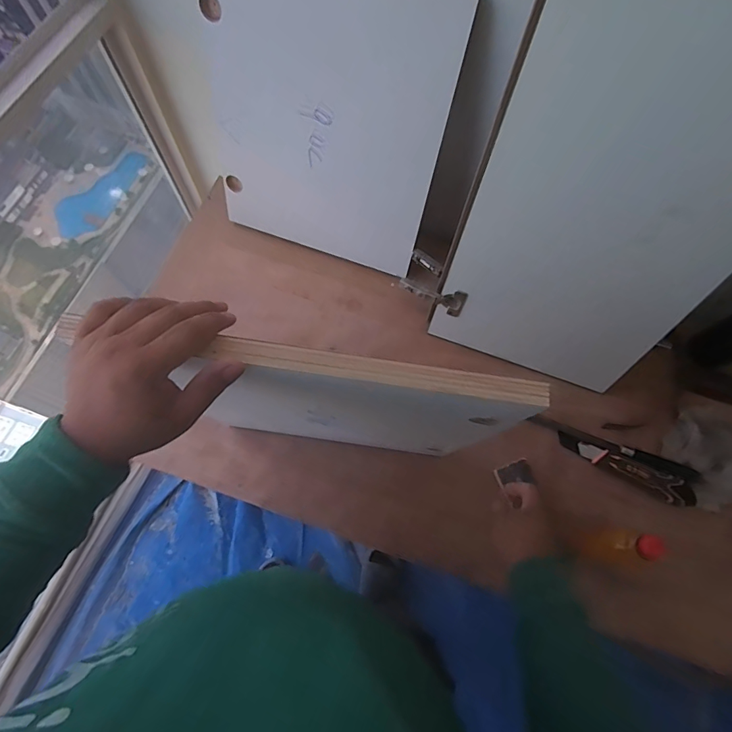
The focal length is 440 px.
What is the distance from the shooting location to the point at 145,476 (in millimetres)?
1370

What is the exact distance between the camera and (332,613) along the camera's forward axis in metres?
0.322

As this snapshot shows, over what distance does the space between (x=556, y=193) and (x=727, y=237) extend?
21.4 cm

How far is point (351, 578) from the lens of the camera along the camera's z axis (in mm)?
1296

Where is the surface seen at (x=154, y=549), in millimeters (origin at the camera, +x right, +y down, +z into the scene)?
(-636, 551, 1325)

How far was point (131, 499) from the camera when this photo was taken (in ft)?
4.444

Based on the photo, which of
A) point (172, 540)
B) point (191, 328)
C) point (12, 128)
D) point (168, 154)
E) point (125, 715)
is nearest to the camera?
point (125, 715)

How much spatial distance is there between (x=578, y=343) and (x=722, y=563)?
44.2 cm

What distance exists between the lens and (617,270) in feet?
2.162

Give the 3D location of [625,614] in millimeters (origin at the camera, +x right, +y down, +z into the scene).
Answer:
(437, 418, 742)

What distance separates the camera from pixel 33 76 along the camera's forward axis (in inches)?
28.27

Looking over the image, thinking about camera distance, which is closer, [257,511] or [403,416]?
[403,416]

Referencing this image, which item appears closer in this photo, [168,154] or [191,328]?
[191,328]

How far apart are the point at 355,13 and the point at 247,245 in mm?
451

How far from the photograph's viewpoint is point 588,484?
766 mm

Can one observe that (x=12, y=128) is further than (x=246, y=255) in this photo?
No

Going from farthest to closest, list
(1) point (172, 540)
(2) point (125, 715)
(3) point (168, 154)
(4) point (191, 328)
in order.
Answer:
(1) point (172, 540) → (3) point (168, 154) → (4) point (191, 328) → (2) point (125, 715)

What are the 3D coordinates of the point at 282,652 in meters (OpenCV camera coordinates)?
(-0.051, 0.175, 0.270)

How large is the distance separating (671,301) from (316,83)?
0.684 metres

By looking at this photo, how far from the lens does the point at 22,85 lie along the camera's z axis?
70.5 cm

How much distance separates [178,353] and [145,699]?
8.15 inches

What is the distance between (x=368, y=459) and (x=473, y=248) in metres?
0.402

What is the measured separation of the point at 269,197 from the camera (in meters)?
0.913
